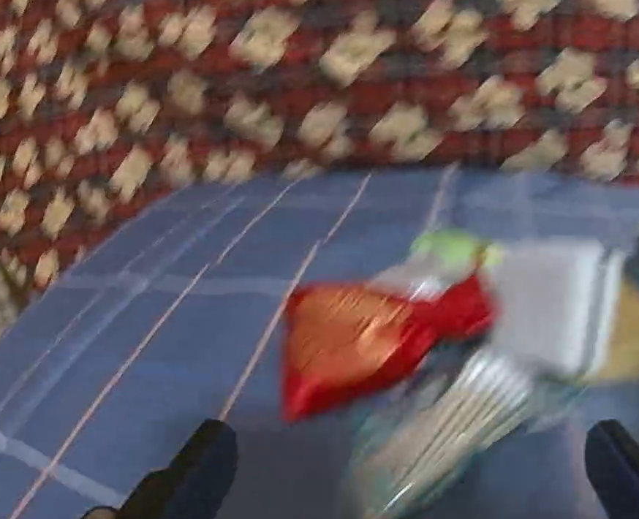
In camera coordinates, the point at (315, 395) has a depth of 215 mm.
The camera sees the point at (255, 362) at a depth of 263 mm.
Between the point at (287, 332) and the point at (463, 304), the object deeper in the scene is the point at (287, 332).
